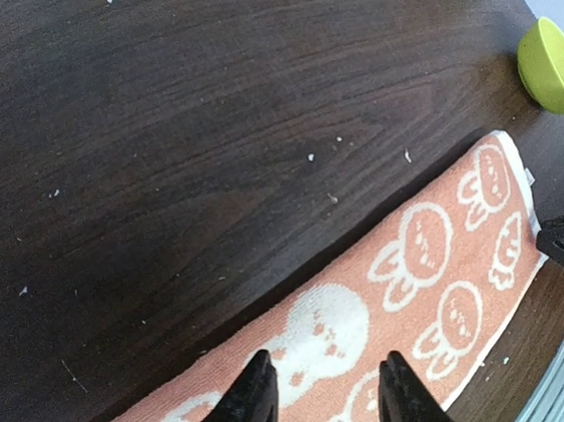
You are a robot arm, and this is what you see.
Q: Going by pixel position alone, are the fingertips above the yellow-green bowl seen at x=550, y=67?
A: No.
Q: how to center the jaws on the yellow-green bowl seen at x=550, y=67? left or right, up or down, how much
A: Move 20.8 centimeters to the right and 9.0 centimeters up.
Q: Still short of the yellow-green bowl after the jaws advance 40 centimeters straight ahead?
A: No.
